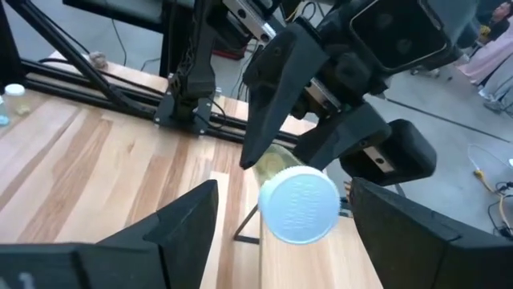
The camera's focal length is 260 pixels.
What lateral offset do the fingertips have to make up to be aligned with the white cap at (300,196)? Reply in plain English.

For the fingers to line up with the white cap at (300,196), the hand should shift 0.4 centimetres to the right.

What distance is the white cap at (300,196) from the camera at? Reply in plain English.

Seen from the camera, the white cap at (300,196) lies at a depth of 9.0 centimetres.

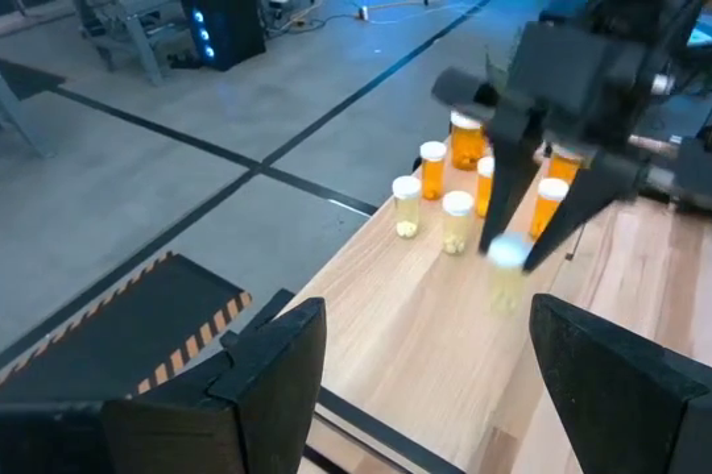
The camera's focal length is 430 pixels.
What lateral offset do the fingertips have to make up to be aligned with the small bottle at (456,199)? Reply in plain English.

For the fingers to line up with the small bottle at (456,199), the hand should shift 5.0 centimetres to the right.

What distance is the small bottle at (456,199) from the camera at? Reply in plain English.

Seen from the camera, the small bottle at (456,199) lies at a depth of 38.6 centimetres.

